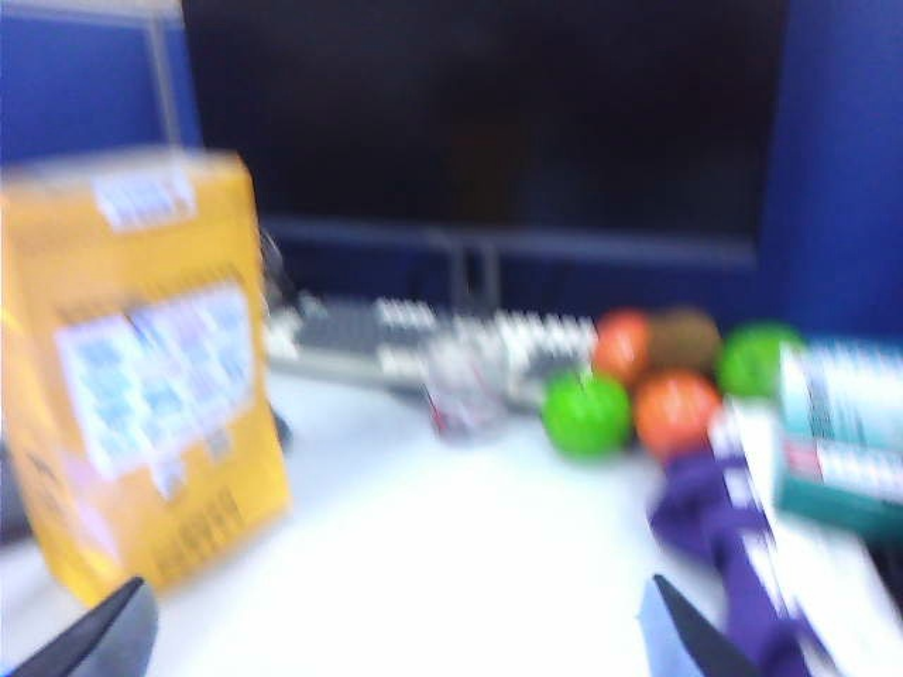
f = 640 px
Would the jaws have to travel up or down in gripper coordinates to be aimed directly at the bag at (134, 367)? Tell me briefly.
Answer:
The gripper should go down.
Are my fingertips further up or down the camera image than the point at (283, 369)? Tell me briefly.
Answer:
The fingertips are further down in the camera image.
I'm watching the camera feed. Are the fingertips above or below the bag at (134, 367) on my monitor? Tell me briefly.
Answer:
The fingertips appear below the bag at (134, 367) in the picture.
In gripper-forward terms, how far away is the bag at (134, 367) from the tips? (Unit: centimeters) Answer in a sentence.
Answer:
Along the gripper's pointing direction, the bag at (134, 367) lies ahead of the fingertips by 24.6 cm.
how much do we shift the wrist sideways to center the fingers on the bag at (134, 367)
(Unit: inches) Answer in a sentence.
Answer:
The arm's lateral step to align the jaws with the bag at (134, 367) is 7.3 in left.
